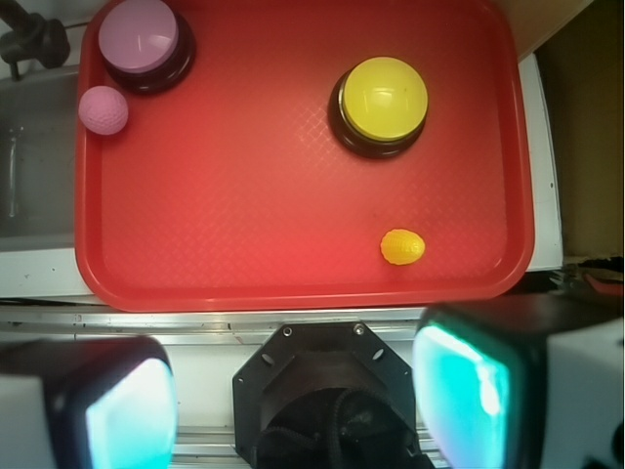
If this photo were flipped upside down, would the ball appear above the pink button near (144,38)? yes
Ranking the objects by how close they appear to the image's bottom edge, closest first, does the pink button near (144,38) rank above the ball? no
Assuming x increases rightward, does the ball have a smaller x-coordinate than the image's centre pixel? yes
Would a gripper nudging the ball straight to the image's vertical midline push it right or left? right
